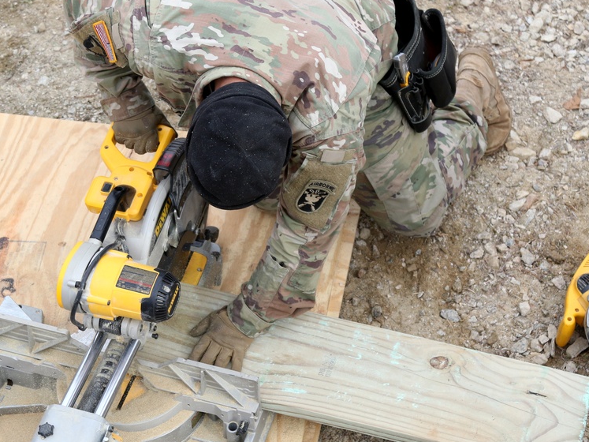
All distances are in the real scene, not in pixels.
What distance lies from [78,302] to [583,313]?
2.17 meters

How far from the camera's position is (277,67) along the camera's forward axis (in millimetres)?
2312

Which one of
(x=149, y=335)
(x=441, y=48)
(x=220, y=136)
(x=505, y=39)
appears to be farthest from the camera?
(x=505, y=39)

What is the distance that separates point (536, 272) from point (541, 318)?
0.26 meters

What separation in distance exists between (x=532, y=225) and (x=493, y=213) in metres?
0.20

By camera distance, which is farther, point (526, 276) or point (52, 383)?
point (526, 276)

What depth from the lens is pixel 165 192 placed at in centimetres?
264

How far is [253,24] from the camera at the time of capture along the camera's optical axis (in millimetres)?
2392

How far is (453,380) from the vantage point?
9.02ft

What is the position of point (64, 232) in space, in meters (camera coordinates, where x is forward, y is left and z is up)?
(3.29, 1.06, -0.05)

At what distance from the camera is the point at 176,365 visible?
2624mm

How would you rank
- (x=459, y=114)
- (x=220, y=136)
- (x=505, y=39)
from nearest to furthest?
(x=220, y=136) < (x=459, y=114) < (x=505, y=39)

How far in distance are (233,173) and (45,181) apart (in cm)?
172

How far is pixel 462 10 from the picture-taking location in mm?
4673

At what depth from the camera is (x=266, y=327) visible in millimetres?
2845

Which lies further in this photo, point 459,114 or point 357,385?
point 459,114

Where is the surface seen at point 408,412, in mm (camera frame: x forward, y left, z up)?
(2685, -427, -715)

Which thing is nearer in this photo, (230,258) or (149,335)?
(149,335)

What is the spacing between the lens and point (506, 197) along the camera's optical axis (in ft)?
12.6

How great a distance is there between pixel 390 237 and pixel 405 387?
1143 mm

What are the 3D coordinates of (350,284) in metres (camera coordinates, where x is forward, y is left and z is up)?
(3.59, -0.28, -0.32)

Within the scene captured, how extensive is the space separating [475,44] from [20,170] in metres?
2.81

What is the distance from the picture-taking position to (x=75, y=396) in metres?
2.37
